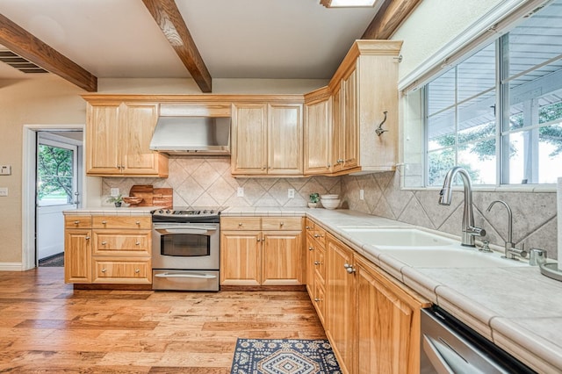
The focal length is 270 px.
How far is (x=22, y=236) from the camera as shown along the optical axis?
373 centimetres

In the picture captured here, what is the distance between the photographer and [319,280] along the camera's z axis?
2.29 m

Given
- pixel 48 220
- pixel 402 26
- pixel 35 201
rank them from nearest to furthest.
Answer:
pixel 402 26, pixel 35 201, pixel 48 220

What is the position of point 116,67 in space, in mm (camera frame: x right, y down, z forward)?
(-2027, -1476, 3373)

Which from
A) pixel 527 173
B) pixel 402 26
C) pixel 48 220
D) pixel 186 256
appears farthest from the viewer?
pixel 48 220

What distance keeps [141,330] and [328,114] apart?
2.74 metres

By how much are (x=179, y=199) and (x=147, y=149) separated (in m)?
0.75

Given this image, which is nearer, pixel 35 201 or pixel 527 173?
pixel 527 173

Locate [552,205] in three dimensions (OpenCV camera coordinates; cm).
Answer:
(102, 7, 102)

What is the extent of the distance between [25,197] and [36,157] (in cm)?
59

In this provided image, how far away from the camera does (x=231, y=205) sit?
3619 millimetres

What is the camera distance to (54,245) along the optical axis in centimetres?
475

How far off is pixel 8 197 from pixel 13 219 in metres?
0.32

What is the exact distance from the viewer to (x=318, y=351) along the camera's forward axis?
1929 mm

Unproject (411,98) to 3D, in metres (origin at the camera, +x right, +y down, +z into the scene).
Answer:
(1.02, -0.69, 2.14)

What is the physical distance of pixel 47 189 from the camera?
4.80 metres

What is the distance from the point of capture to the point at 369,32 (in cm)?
248

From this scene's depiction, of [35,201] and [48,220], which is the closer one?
[35,201]

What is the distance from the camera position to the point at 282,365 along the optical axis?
179 centimetres

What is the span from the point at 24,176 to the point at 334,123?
418 centimetres

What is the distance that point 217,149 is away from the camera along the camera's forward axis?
3090mm

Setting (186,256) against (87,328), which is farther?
(186,256)

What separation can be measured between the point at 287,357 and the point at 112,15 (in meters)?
3.10
